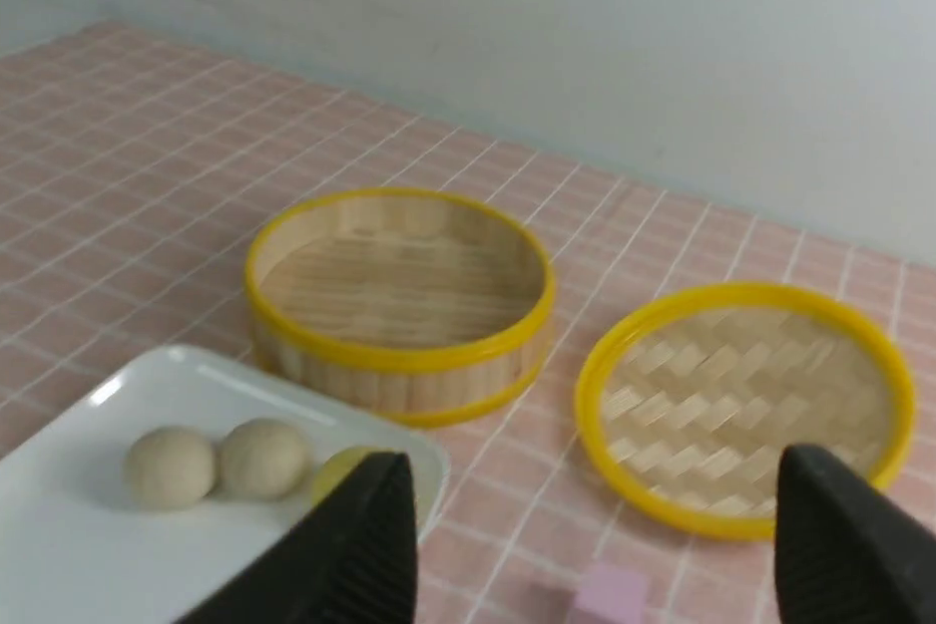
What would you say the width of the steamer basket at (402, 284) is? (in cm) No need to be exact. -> Roughly 21cm.
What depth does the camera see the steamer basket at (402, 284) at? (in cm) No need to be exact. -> Roughly 72cm.
